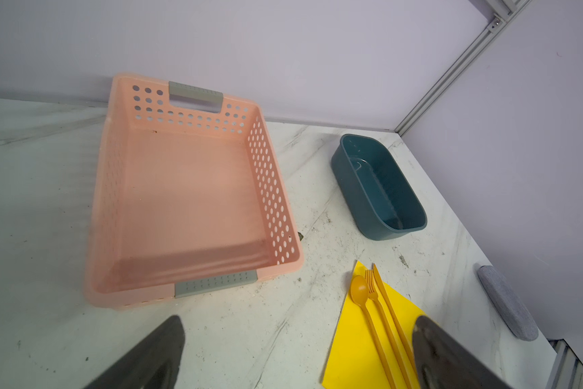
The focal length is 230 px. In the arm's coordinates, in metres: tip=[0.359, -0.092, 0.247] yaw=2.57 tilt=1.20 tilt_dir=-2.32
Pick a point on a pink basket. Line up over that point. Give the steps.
Pink basket: at (192, 193)
Where the gripper would land: (215, 377)
Offset right in the picture ≈ -0.084 m
Offset up in the picture ≈ 0.216 m
Picture right, in the arm's axes = (cos(yaw), sin(yaw)) = (cos(2.57), sin(2.57)) = (-0.841, 0.541)
Picture up, in the arm's axes = (-sin(yaw), cos(yaw)) = (-0.541, -0.841)
Move = offset right · picture right + offset up · picture up = -0.084 · (-0.841, 0.541) + 0.216 · (-0.541, -0.841) = (-0.046, -0.227) m
Target = tip + move = (0.359, -0.092) + (-0.046, -0.227) = (0.313, -0.319) m
Length of the move = √((-0.046)² + (-0.227)²) = 0.232 m
Lined up to begin with (within 0.02 m)? 0.232 ≥ 0.02, so no
